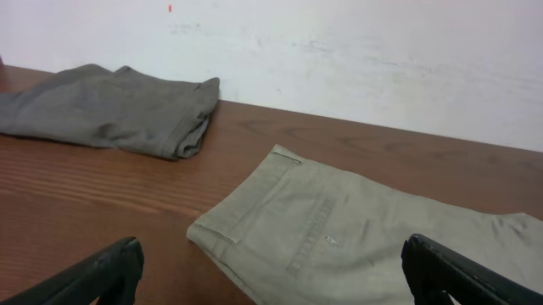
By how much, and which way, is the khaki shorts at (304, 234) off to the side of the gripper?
3.6 centimetres to the right, approximately.
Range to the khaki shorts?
Its depth is about 31.8 centimetres.
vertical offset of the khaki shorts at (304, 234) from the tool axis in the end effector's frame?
Go 15.2 centimetres down.
